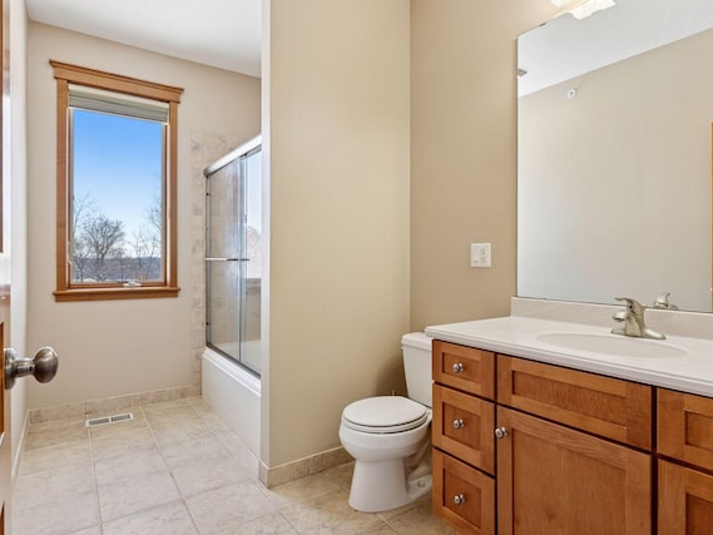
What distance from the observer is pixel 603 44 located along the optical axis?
1691 mm

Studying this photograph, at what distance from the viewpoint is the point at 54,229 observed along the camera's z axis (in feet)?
9.34

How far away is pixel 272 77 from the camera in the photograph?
2.05 metres

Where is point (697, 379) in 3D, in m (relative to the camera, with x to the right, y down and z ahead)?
(0.77, 0.25, 0.98)

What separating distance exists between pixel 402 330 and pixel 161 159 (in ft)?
7.59

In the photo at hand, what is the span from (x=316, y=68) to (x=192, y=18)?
1.21m

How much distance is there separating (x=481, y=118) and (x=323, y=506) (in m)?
1.97

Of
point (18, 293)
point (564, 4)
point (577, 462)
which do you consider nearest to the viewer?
point (577, 462)

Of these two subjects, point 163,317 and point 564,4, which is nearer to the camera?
point 564,4

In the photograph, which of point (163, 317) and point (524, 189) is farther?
point (163, 317)

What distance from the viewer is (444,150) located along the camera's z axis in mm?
2295

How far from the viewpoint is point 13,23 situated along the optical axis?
6.66 feet

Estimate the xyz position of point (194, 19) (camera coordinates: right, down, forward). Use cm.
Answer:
(-107, -163, 278)

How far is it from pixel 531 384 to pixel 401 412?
0.77m

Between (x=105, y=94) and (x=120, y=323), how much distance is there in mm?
1664

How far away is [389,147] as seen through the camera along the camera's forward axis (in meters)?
2.45

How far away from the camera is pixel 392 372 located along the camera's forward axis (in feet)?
8.21

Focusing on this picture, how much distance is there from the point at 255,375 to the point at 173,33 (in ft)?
7.89

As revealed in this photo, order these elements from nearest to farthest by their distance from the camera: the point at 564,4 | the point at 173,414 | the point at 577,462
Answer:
the point at 577,462
the point at 564,4
the point at 173,414

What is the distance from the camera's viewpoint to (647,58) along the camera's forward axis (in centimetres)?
157

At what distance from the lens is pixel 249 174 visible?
8.98ft

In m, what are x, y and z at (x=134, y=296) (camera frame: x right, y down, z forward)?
(-1.66, 0.22, 3.14)

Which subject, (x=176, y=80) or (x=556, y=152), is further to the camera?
(x=176, y=80)
